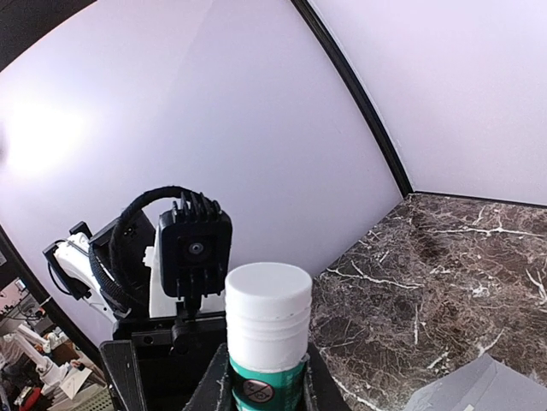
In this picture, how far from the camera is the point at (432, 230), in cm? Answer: 60.1 centimeters
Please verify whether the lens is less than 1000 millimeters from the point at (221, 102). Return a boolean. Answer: true
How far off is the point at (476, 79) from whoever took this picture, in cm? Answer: 44.0 centimeters
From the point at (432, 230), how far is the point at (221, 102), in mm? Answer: 586 millimeters
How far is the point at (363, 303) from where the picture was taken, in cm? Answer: 55.1 centimeters
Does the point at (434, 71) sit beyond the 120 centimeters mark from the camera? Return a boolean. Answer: false
